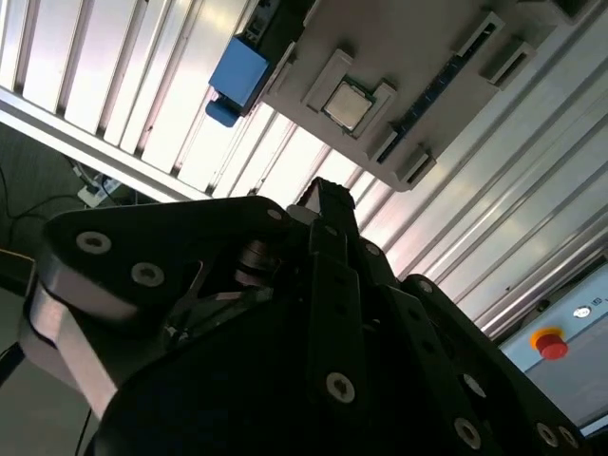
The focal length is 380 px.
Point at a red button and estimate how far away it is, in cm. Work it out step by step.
Pixel: (552, 347)
Opposite edges: (542, 356), (560, 338)
Size in the image = sqrt((560 - 542)**2 + (356 - 338)**2) = 25 px
Physical size ~ 2.8 cm
Depth = focal length * physical size / size in the image = 380 * 2.8 / 25 = 42.6 cm
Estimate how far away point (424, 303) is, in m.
0.11
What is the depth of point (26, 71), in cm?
34.7
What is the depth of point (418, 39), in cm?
30.8
